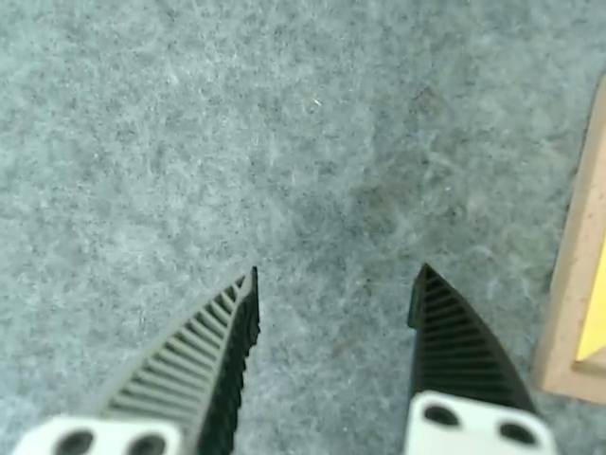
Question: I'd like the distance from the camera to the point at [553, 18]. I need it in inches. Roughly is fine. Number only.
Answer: 6

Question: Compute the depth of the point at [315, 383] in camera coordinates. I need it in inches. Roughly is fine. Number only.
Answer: 6

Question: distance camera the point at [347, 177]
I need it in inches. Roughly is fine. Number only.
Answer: 6

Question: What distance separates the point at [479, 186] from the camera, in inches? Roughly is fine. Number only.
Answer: 6

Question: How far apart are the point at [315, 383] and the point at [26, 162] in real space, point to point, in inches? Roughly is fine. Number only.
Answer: 5

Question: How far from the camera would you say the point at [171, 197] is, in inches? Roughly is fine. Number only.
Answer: 6

